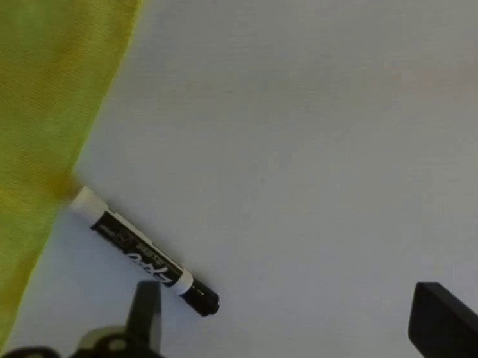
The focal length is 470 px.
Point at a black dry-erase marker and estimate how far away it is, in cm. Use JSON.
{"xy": [90, 207], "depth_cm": 27.4}
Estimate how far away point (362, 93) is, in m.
0.269
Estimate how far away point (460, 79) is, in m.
0.268
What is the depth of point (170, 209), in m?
0.293
